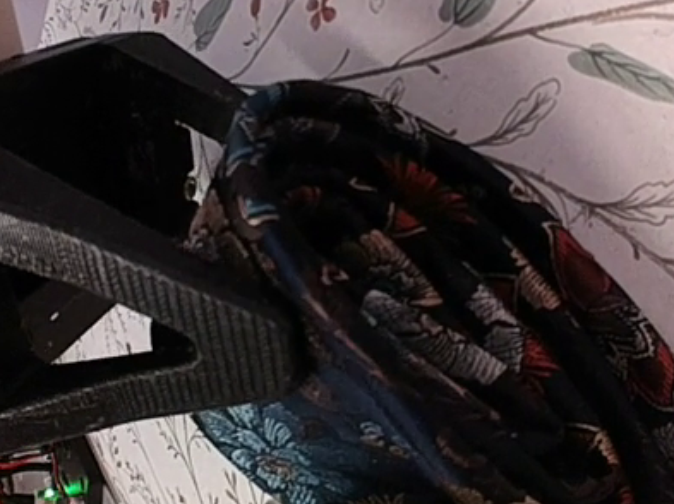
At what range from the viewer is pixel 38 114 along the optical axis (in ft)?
0.380

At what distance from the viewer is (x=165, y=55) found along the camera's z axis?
128 mm

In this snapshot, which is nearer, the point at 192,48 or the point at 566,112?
the point at 566,112

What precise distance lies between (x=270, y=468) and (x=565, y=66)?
0.089 meters

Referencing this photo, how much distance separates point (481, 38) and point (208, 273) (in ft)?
0.233

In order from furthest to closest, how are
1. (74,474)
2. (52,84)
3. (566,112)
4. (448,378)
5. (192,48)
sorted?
(74,474)
(192,48)
(52,84)
(566,112)
(448,378)

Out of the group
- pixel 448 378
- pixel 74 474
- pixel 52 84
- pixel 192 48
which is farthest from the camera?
pixel 74 474

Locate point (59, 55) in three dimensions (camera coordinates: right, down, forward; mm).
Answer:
(-63, -43, 117)

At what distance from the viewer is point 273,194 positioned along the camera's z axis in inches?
3.16

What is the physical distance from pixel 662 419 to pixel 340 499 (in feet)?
0.180

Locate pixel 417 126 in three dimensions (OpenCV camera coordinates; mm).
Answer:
(14, -22, 99)

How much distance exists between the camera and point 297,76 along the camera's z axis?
15.3 cm

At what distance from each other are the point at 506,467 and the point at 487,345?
0.062 ft

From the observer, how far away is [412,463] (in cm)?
8.2

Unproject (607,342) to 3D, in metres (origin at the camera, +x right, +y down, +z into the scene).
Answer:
(0.045, 0.016, 0.091)

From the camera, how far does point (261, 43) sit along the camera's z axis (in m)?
0.166

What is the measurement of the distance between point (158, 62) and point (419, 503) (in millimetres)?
104

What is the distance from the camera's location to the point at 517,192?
101mm

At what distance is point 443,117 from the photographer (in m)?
0.117

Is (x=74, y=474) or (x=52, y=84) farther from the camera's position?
(x=74, y=474)

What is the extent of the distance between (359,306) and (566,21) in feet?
0.210

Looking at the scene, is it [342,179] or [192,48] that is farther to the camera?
[192,48]

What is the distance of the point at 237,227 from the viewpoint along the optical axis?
8.1 cm
